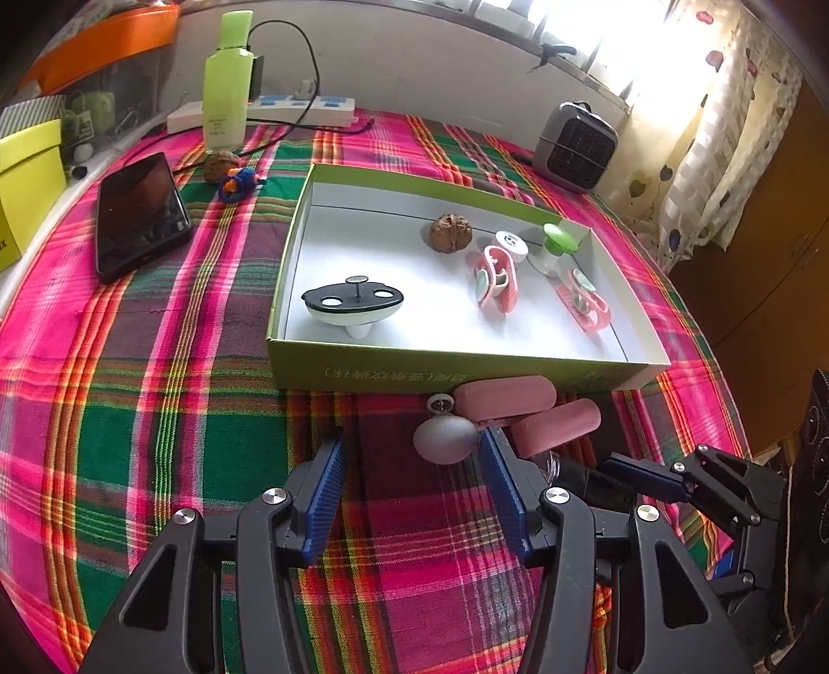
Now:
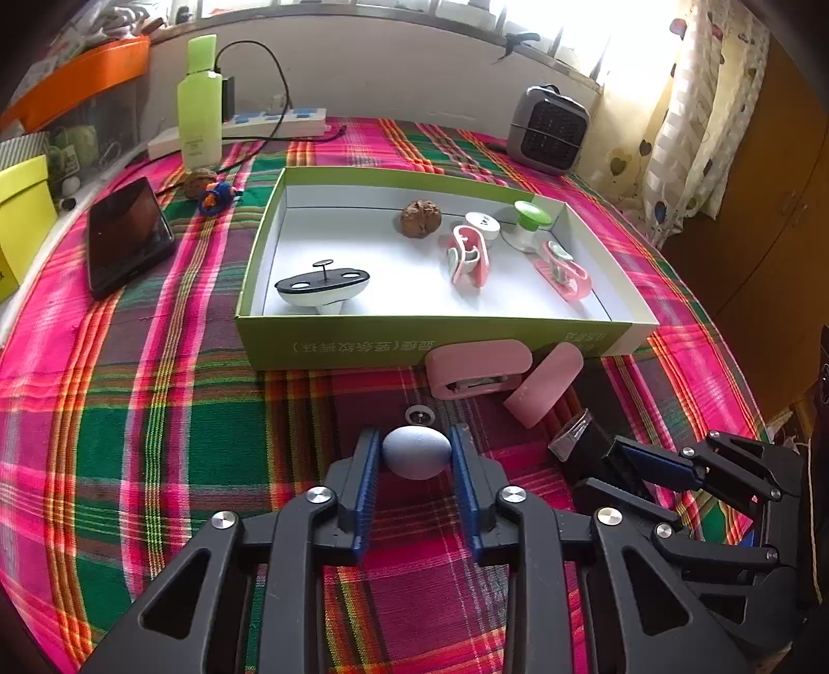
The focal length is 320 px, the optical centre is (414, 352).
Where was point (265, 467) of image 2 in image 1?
hidden
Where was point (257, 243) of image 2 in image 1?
[287, 249]
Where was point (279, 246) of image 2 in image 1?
[303, 248]
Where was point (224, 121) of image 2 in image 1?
[250, 101]
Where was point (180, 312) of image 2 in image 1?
[195, 308]
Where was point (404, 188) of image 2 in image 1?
[435, 198]
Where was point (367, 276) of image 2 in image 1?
[400, 297]
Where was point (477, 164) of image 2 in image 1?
[503, 174]
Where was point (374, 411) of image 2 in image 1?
[398, 435]
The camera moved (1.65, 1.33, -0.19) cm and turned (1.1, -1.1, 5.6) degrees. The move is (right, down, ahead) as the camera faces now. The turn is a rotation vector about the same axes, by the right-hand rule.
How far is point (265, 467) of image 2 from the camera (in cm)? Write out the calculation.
Match in image 1: hidden, so can't triangulate
Estimated depth: about 11.1 cm
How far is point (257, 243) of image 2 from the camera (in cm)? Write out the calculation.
Match in image 1: (287, 249)
Lens distortion: too large to triangulate
Estimated depth: about 13.2 cm
